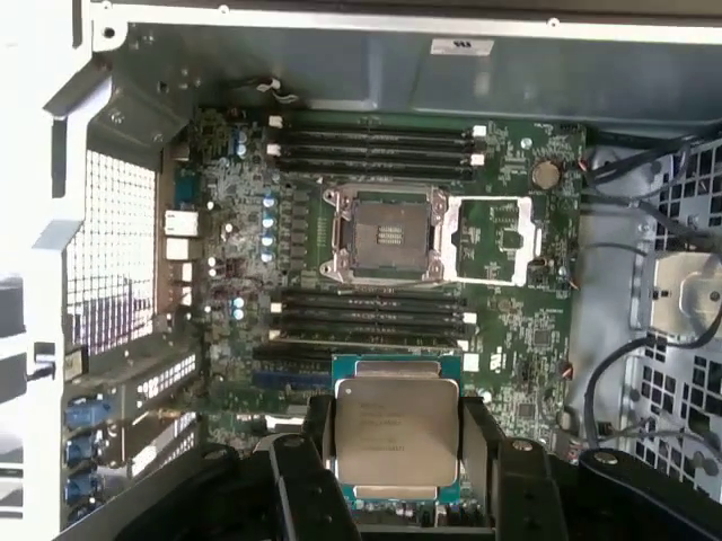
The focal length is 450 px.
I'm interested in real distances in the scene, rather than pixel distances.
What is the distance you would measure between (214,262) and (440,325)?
0.579ft

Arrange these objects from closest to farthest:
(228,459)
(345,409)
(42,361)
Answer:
(228,459)
(345,409)
(42,361)

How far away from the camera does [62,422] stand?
20.2 cm

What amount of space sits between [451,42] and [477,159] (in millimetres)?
113

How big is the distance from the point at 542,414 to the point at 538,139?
21.0cm

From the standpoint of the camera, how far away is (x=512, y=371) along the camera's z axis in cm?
34.7

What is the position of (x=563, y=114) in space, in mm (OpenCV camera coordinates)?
(145, -117, 319)

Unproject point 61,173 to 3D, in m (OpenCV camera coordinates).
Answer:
(-0.142, -0.049, 0.208)

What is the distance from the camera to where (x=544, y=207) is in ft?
1.105

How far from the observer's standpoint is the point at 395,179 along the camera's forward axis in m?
0.336

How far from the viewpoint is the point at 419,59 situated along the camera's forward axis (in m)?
0.236

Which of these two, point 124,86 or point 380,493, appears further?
point 124,86

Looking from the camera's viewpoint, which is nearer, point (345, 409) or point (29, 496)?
point (345, 409)

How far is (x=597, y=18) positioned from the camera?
0.183 m

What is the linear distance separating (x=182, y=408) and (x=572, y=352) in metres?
0.296

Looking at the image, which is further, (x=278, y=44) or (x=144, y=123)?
(x=144, y=123)

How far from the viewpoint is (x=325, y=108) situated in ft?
1.099

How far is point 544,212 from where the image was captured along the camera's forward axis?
13.28 inches

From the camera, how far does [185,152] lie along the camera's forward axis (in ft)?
1.035

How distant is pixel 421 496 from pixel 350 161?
245 mm

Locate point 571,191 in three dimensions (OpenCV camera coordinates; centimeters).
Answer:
(15.8, -6.5, 33.6)

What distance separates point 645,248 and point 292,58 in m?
0.301

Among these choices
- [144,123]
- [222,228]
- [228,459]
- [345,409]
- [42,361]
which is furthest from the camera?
[222,228]
